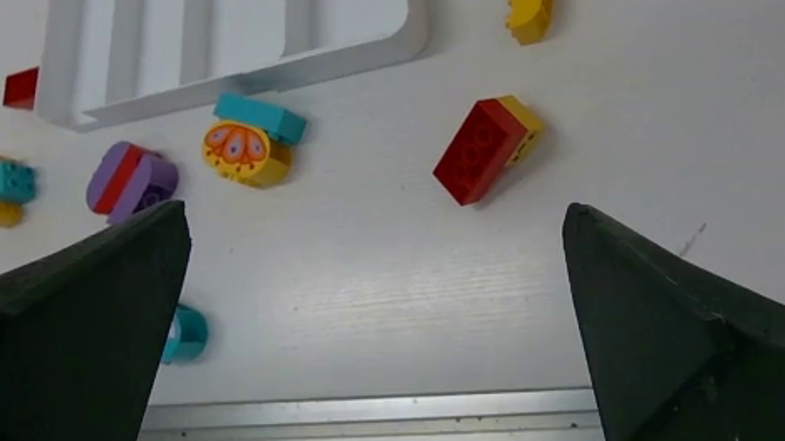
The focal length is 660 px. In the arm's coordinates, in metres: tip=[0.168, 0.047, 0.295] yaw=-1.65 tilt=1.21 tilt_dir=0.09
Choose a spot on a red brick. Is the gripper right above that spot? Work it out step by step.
Red brick: at (483, 150)
Going straight down, the gripper lands at: (584, 296)
Gap right in the image ≈ -0.049 m
Gap up in the image ≈ 0.088 m
Image right, in the arm's axes = (cos(yaw), sin(yaw)) = (cos(-1.65), sin(-1.65)) = (-0.079, -0.997)
Image up, in the arm's axes = (-sin(yaw), cos(yaw)) = (0.997, -0.079)
Move = gap right * image right + gap up * image up = -0.049 * (-0.079, -0.997) + 0.088 * (0.997, -0.079) = (0.092, 0.042) m
Goal = tip + move = (0.168, 0.047) + (0.092, 0.042) = (0.260, 0.089) m
Length of the move = sqrt(0.092^2 + 0.042^2) = 0.101 m
Lined up (within 0.02 m)? 0.101 >= 0.02, so no
